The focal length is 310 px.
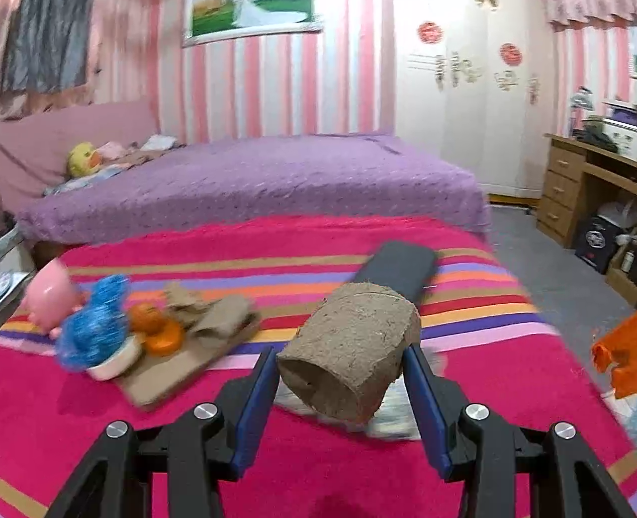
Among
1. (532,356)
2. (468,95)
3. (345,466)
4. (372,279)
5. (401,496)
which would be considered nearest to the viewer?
(401,496)

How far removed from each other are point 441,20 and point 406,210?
197.3cm

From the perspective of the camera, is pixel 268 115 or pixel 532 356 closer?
pixel 532 356

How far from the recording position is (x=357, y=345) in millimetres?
109

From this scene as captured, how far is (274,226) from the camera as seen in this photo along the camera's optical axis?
460mm

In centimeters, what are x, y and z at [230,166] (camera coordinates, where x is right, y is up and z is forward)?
(-37.9, 39.9, 125.9)

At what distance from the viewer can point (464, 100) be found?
80.83 inches

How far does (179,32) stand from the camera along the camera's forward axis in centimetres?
220.3

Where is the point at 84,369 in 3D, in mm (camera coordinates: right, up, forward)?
(-208, -91, 202)

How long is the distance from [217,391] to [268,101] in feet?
9.507

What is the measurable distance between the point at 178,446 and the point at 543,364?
0.953 ft

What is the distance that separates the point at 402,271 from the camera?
342 mm

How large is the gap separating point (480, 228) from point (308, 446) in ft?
3.427

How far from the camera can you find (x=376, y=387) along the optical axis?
0.104m

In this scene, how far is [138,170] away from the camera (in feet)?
4.961

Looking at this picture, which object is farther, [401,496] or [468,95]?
[468,95]

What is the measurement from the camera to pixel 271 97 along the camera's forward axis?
2.605 metres

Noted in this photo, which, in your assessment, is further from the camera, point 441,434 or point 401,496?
point 401,496

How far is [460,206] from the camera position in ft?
3.273

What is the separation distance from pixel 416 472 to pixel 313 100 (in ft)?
9.697

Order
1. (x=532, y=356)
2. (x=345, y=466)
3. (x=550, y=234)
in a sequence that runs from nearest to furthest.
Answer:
(x=345, y=466), (x=532, y=356), (x=550, y=234)

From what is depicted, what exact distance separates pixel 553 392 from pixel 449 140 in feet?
7.986

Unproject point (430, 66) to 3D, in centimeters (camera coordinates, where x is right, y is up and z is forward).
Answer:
(81.9, 149.4, 193.8)
